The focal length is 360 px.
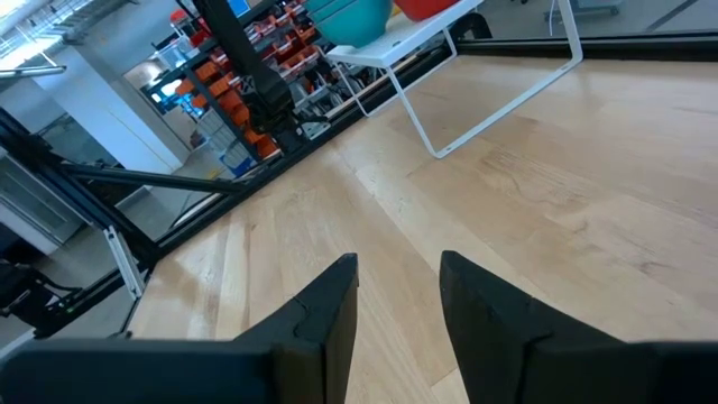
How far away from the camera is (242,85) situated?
0.65 m

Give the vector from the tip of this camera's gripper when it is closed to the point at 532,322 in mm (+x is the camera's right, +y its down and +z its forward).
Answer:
(20, 2, -46)

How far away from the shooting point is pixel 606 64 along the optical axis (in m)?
0.39

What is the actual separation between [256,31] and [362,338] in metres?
2.28

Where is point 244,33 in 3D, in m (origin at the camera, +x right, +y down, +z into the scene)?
(-0.199, -0.292, 0.615)

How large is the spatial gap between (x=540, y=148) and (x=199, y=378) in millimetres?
368

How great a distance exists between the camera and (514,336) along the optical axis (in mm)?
62

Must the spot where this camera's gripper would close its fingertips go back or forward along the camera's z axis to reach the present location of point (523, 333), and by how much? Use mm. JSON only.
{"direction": "back", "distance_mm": 49}

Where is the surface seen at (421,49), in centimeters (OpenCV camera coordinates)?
(12.5, -32.1, 75.0)

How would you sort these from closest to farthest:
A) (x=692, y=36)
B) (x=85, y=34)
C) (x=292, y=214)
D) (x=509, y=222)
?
(x=509, y=222), (x=692, y=36), (x=292, y=214), (x=85, y=34)

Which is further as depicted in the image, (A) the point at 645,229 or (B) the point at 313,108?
(B) the point at 313,108

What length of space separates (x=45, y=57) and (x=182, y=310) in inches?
213.37

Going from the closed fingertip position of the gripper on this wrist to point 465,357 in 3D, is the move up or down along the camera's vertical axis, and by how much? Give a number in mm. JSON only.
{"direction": "down", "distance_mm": 18}

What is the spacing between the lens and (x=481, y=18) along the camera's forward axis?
708mm

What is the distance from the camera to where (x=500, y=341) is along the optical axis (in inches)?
2.66

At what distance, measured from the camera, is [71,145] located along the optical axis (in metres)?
4.61

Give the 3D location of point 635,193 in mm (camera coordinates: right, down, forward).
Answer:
(190, -8, 249)

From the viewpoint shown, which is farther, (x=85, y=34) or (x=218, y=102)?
(x=85, y=34)

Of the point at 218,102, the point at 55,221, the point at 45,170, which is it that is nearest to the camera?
the point at 45,170

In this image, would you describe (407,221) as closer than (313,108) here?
Yes

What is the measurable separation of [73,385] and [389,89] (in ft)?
2.39

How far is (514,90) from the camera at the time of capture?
18.23 inches

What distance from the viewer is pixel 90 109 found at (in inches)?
178.13

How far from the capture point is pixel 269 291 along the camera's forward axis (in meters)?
0.41

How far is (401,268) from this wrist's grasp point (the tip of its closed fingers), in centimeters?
21.5

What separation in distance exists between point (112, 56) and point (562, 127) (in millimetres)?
5508

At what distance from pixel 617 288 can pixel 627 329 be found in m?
0.03
